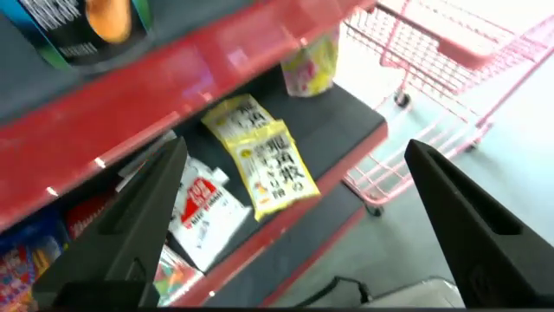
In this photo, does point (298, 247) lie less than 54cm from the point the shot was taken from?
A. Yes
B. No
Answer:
B
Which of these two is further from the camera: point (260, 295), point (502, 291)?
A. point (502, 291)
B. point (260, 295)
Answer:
B
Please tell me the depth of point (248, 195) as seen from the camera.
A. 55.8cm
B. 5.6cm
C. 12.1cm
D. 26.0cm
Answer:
A
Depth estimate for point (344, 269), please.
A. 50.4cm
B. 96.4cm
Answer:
B
